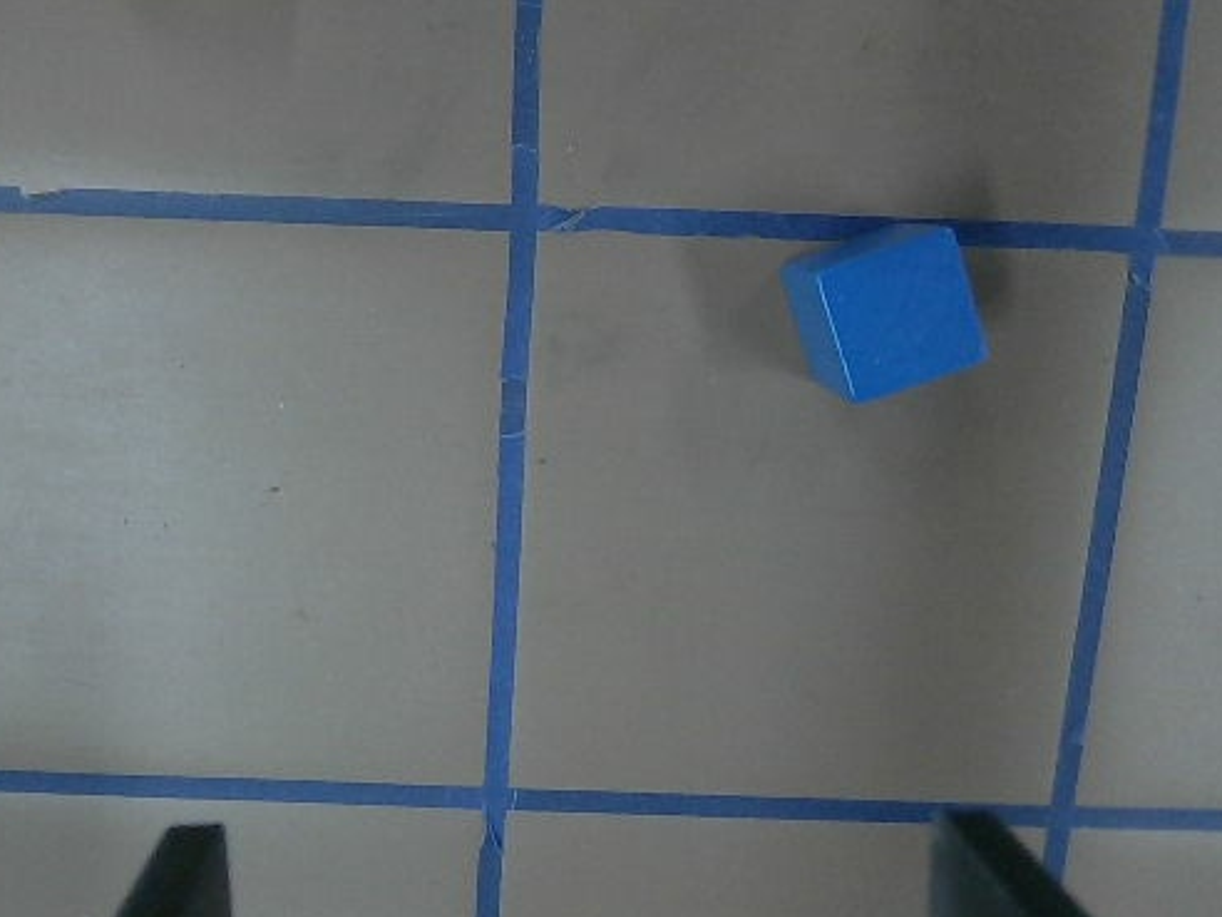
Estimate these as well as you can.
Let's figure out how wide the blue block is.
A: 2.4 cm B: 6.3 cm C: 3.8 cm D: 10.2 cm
B

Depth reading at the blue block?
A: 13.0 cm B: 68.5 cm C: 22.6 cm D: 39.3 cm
D

